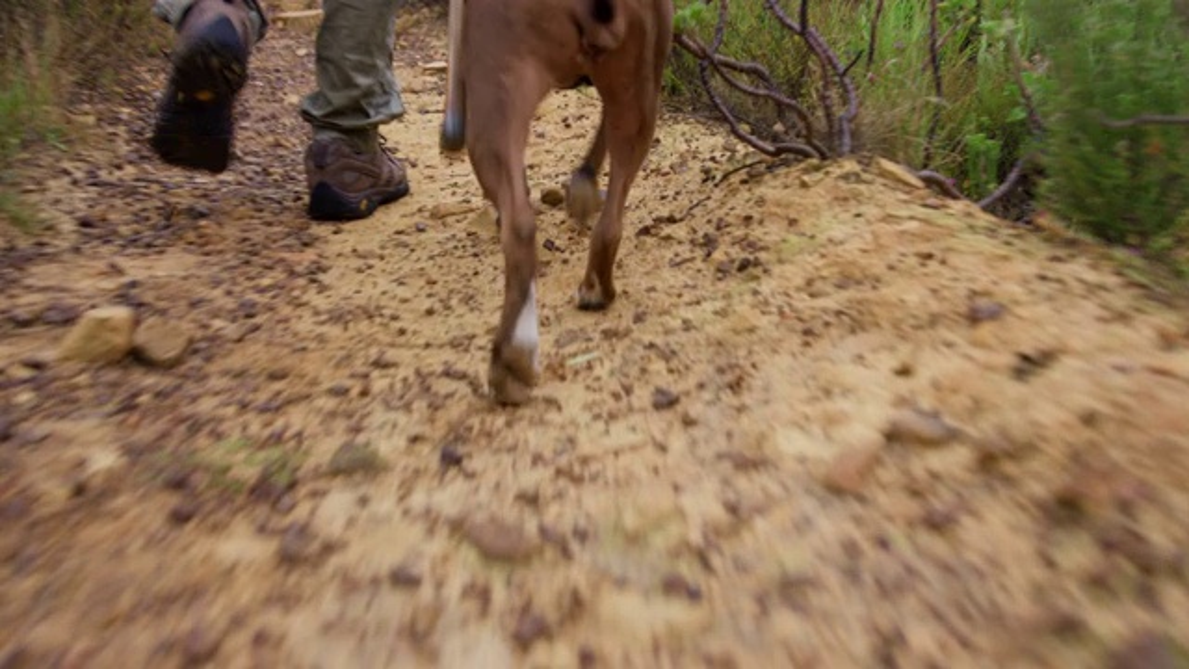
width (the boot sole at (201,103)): 0.12 m.
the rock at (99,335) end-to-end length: 0.11 m.
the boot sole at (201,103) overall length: 0.28 m.
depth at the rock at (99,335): 1.41 m.
